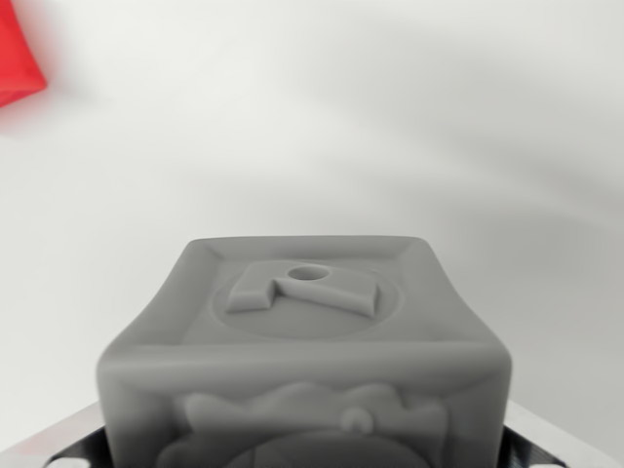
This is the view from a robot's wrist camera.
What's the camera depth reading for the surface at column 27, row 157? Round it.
27 centimetres
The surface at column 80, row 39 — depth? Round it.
26 centimetres
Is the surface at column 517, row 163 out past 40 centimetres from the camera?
No
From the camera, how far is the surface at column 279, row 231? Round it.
29 centimetres
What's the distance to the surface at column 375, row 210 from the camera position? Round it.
28 centimetres
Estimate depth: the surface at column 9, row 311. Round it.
30 centimetres
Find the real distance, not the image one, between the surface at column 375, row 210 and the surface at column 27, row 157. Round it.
19 centimetres
